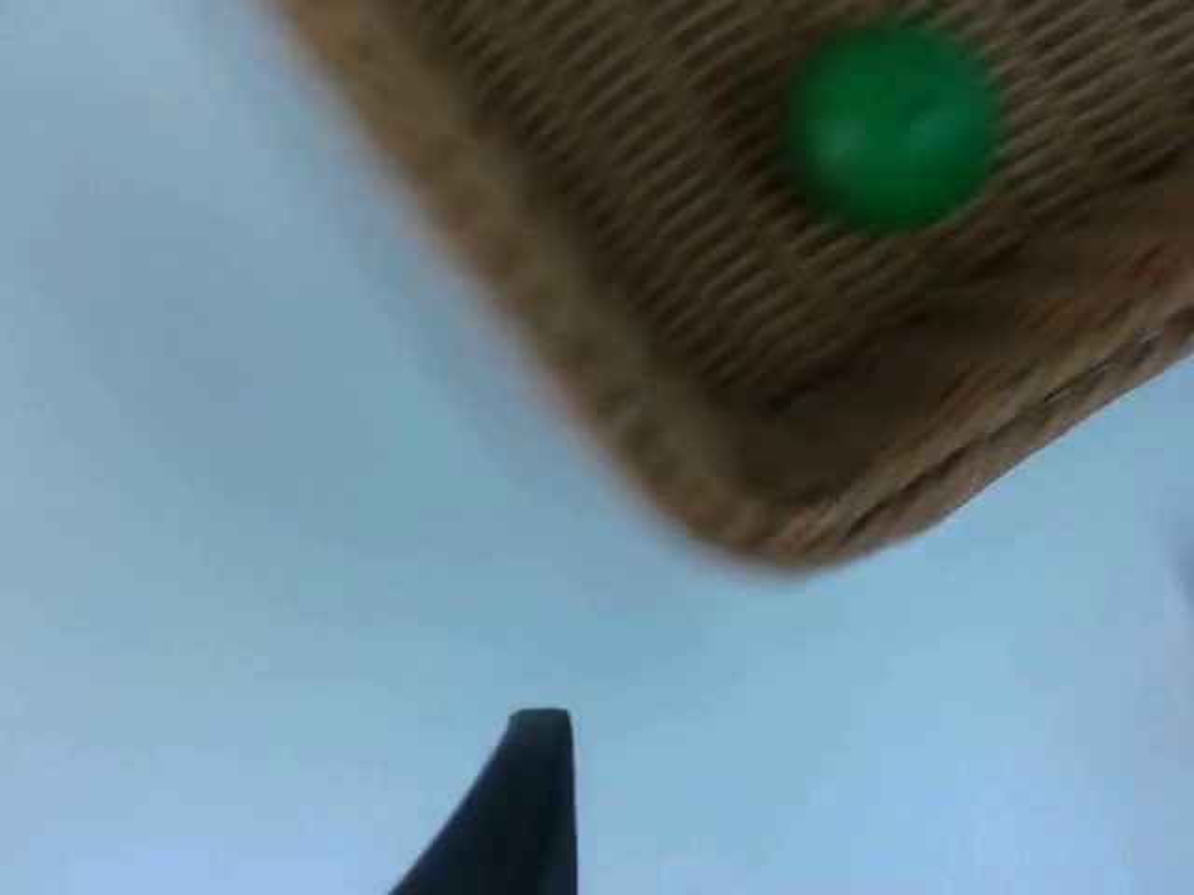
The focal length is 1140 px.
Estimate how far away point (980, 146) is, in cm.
24.3
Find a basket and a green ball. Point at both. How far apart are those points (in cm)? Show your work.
Basket: pixel (672, 427), depth: about 20.8 cm
Green ball: pixel (888, 122), depth: about 23.9 cm
Offset in the image plane: about 8.0 cm
Depth offset = 23.9 - 20.8 = 3.1 cm
Straight-line distance = sqrt(offset in the image plane^2 + depth offset^2) = sqrt(8.0^2 + 3.1^2) = 8.6 cm
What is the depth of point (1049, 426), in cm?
21.5
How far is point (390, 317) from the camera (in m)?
0.269
